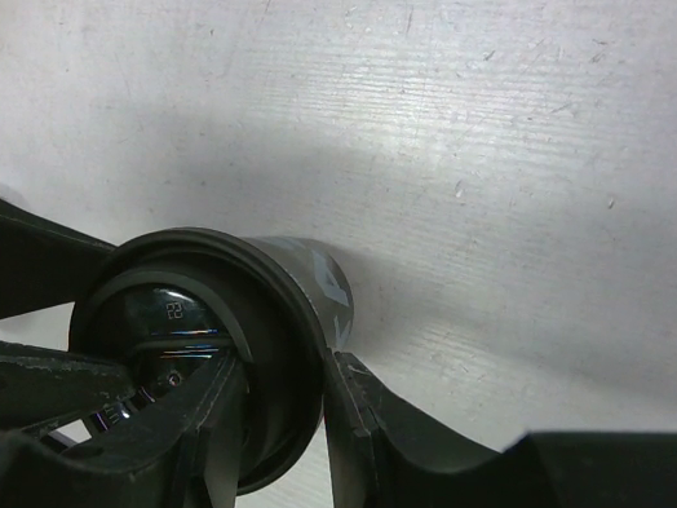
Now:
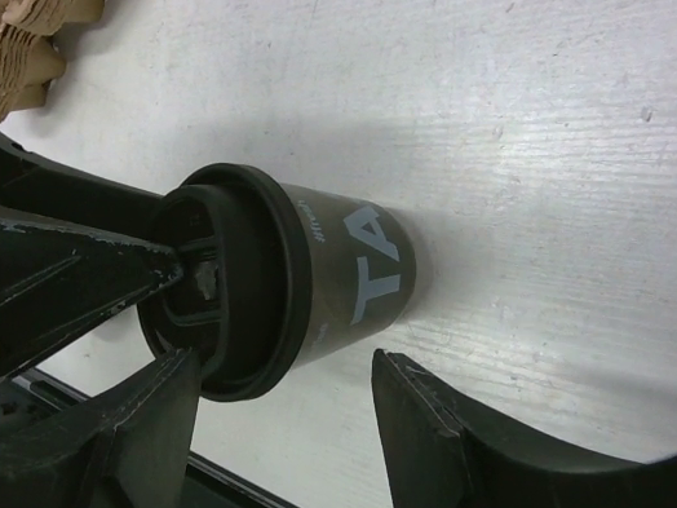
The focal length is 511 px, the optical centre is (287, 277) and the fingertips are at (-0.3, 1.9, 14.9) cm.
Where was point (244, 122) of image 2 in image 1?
[177, 116]
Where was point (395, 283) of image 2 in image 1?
[347, 330]
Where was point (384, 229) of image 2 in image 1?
[334, 275]
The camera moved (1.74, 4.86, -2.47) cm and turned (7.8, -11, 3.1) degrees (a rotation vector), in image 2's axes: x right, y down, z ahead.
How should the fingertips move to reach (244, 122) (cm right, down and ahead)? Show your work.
Match in image 1: (177, 116)
Lens distortion: small
Corrected for the turn = (177, 116) rotated by (-7.8, 11, -3.1) degrees = (272, 196)
Shift in y = 196 - 122 = 74 px
Pixels from centre = 196 - 277 = -81 px
Depth = (focal length × move down - pixels from centre × move ahead) / shift = (511 × 4.86 - (-81) × (-2.47)) / 74 = (2483.46 - 200.07) / 74 = 2283.39 / 74 = 30.9 cm
Right of the camera = (x - centre x) × depth / focal length = (244 - 287) × 30.9 / 511 = -2.6 cm
Down from the camera = (y - centre y) × depth / focal length = (122 - 277) × 30.9 / 511 = -9.4 cm
From the fingertips = (right, down, depth) - fingertips = (-2.6, -9.4, 30.9) - (-0.3, 1.9, 14.9) = (-2.3, -11.3, 16.0) cm
Between the fingers? no
